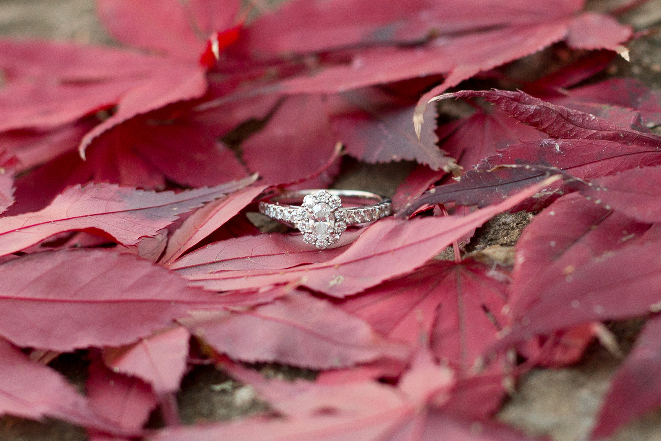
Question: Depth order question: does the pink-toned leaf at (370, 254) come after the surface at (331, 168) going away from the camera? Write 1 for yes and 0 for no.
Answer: 0

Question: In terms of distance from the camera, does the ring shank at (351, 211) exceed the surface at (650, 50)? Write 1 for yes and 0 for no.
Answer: 0

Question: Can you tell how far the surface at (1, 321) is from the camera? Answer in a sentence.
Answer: The picture puts the surface at (1, 321) at a depth of 8.8 centimetres.

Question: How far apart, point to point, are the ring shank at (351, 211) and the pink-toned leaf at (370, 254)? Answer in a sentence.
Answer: The distance separating the ring shank at (351, 211) and the pink-toned leaf at (370, 254) is roughly 2.0 centimetres.

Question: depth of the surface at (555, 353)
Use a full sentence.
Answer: The distance from the camera to the surface at (555, 353) comes out to 8.1 centimetres.

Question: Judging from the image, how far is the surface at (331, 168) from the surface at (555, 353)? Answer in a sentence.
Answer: The surface at (331, 168) and the surface at (555, 353) sit about 5.8 centimetres from each other.

